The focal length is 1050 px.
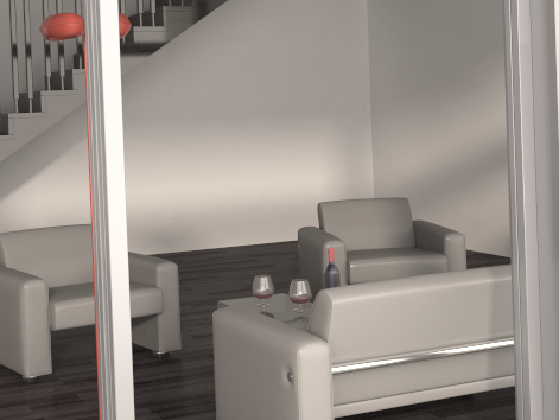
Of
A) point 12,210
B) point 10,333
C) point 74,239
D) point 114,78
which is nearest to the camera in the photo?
point 114,78

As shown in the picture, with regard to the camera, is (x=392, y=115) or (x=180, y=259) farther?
(x=392, y=115)

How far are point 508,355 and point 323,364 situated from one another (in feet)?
3.05

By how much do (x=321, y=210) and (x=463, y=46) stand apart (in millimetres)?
3020

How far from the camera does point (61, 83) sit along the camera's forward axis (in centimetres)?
871

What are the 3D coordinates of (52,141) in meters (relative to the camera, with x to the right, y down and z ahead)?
(-2.10, -0.63, 9.69)

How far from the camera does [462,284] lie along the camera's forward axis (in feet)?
13.6

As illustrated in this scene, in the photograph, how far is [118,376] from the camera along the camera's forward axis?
10.1 ft

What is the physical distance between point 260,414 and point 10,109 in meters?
6.08

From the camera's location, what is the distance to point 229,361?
441cm

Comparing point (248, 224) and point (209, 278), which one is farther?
point (248, 224)

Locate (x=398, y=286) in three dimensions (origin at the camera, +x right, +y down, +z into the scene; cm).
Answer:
(45, 29, 405)

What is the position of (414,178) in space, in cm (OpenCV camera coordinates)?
(134, -32, 1049)

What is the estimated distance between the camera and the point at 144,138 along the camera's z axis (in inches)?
397

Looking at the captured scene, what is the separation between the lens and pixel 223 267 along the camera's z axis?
363 inches

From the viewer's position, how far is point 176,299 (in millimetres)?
6020

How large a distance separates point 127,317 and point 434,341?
1.56m

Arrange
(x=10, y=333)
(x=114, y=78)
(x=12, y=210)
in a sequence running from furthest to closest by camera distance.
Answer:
(x=12, y=210)
(x=10, y=333)
(x=114, y=78)

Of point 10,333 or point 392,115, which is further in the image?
point 392,115

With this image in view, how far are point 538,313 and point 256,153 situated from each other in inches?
273

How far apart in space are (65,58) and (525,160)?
6.70 meters

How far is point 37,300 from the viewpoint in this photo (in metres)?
5.52

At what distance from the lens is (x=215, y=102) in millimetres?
10364
